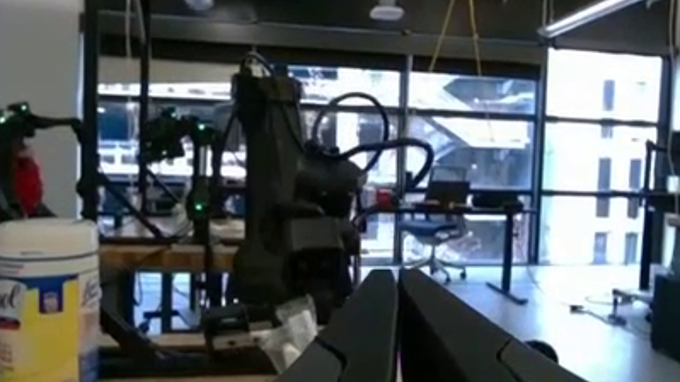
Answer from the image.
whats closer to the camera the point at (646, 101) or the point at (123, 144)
the point at (123, 144)
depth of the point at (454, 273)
4.80m
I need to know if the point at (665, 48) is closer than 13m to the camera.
yep
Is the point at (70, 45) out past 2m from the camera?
yep
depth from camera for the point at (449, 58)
4.98m
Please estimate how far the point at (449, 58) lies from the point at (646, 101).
1.93m
